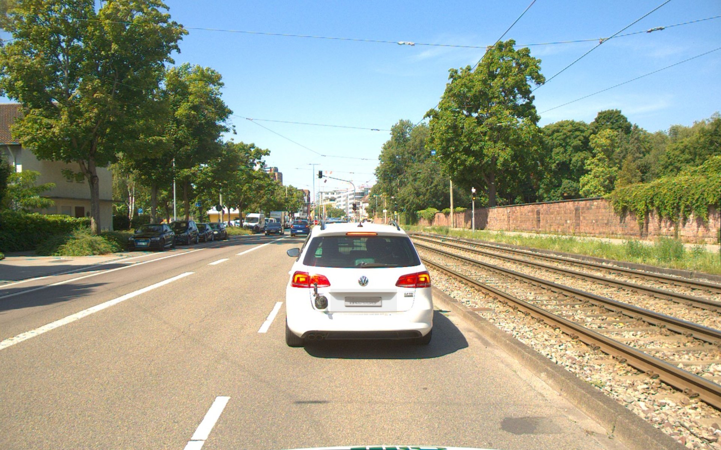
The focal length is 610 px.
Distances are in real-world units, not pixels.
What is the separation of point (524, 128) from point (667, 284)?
4053 centimetres

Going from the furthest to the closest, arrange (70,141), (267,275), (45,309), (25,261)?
(70,141)
(25,261)
(267,275)
(45,309)

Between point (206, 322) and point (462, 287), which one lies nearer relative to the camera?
point (206, 322)

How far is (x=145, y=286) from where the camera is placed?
13.5m

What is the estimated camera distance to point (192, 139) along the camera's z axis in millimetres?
43762

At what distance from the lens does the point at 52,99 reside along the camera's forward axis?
3100 cm

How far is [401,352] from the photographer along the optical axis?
6.64 metres

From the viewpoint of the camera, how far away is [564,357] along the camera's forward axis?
6389 mm

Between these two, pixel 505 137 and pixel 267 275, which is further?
pixel 505 137

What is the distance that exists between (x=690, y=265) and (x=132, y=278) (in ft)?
46.6

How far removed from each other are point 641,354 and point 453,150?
49.9 metres

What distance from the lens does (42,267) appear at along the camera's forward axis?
22.9 m

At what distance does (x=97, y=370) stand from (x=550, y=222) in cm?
3769

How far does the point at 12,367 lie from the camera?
20.4 feet

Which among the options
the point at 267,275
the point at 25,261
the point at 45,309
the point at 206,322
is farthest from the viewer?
the point at 25,261

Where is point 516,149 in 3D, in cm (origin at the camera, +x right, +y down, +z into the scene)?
(1333, -609, 5367)

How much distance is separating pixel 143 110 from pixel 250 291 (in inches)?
1052

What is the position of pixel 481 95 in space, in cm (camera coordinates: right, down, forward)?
(1029, -1075, 5419)

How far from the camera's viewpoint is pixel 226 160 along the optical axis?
187 feet

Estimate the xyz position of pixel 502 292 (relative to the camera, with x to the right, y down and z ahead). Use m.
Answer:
(2.58, 1.29, 11.52)

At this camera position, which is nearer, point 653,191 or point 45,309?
point 45,309

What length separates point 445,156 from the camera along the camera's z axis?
5728 cm

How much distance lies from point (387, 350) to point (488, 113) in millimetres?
49896
